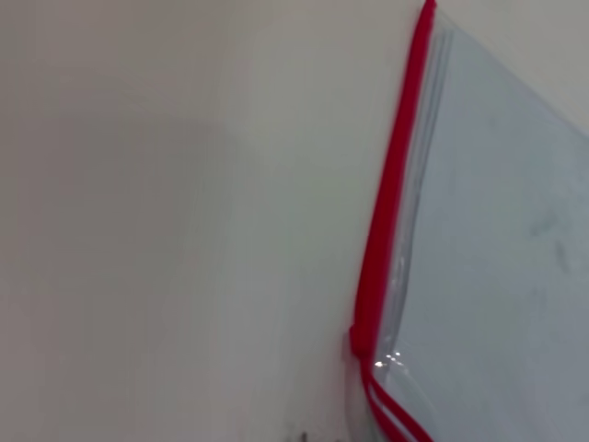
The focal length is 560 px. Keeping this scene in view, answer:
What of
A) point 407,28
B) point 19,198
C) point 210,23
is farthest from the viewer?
point 407,28

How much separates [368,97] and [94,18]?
0.13 meters

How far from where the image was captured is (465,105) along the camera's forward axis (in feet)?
1.05

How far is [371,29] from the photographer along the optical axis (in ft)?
1.00

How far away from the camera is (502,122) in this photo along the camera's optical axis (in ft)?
1.09

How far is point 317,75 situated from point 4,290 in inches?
6.55

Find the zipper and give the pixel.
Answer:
(390, 203)

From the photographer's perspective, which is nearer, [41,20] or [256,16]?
[41,20]

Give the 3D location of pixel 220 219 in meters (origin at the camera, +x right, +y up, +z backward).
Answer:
(-0.029, 0.001, -0.201)

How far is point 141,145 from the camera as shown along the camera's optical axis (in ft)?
0.65

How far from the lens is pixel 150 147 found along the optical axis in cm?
19.9

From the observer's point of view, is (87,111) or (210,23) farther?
(210,23)

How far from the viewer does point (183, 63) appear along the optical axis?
8.82 inches

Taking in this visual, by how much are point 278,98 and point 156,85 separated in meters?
0.06

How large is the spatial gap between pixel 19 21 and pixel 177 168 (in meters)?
0.07

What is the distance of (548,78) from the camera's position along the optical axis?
39.3cm

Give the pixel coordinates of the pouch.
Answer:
[497,239]

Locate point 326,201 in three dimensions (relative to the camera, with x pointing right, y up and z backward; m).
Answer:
(0.011, 0.009, -0.232)

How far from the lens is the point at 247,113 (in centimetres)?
23.0
